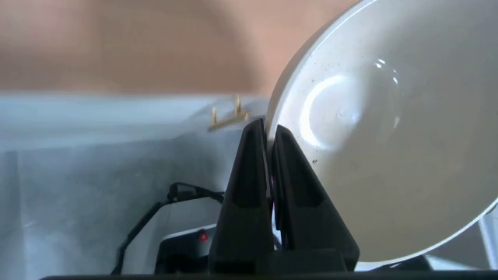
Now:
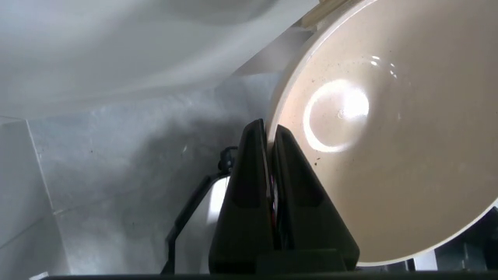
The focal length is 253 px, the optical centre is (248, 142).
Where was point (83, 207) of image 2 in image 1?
[50, 223]
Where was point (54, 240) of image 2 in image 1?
[18, 250]
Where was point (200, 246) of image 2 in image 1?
[144, 258]
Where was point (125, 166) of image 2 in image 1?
[92, 191]
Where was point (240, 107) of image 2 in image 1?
[189, 153]
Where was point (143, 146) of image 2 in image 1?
[109, 177]
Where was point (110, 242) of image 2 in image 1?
[67, 255]
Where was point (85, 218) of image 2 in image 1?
[50, 232]
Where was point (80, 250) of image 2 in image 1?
[39, 260]
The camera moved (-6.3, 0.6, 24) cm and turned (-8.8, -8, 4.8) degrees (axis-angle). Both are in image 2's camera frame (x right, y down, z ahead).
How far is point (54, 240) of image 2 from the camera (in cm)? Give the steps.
In image 1: (18, 250)
Lens distortion: small
With the camera's turn undone = (18, 250) rotated by (8.8, 8, -4.8) degrees = (92, 213)
Parallax in x = 92 - 54 = 38 px
Pixels from centre = 92 - 248 = -156 px
Depth = (focal length · move right - pixels from centre · move ahead) / parallax = (253 · (-6.3) - (-156) · 24) / 38 = (-1593.9 - (-3744)) / 38 = 2150.1 / 38 = 56.6 cm
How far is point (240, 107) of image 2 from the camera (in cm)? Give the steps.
In image 1: (189, 153)
Lens distortion: small
With the camera's turn undone = (189, 153) rotated by (8.8, 8, -4.8) degrees = (225, 118)
Parallax in x = 225 - 240 = -15 px
Pixels from centre = 225 - 248 = -23 px
Depth = (focal length · move right - pixels from centre · move ahead) / parallax = (253 · (-6.3) - (-23) · 24) / (-15) = (-1593.9 - (-552)) / (-15) = -1041.9 / (-15) = 69.5 cm
